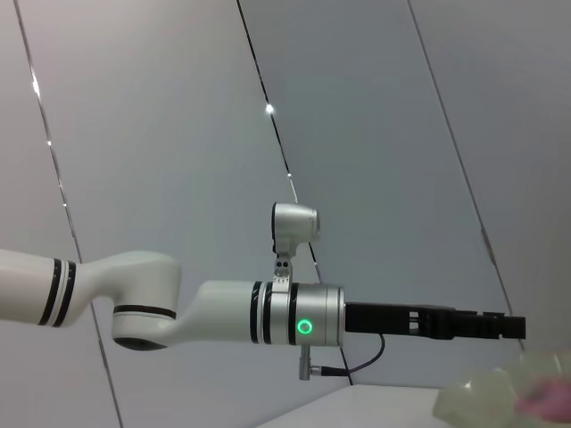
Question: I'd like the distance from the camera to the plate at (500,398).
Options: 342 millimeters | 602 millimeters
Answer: 602 millimeters

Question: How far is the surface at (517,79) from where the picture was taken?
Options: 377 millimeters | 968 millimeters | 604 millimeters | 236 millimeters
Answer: 604 millimeters

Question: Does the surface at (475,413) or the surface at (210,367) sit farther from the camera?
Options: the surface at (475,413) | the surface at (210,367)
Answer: the surface at (210,367)

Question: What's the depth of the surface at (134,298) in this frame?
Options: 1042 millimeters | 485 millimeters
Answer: 485 millimeters

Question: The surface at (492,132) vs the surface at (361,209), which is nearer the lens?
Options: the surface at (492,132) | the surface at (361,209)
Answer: the surface at (492,132)

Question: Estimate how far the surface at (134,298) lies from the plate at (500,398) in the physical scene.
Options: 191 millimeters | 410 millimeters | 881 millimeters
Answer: 410 millimeters

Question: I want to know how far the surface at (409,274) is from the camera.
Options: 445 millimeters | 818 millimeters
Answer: 818 millimeters

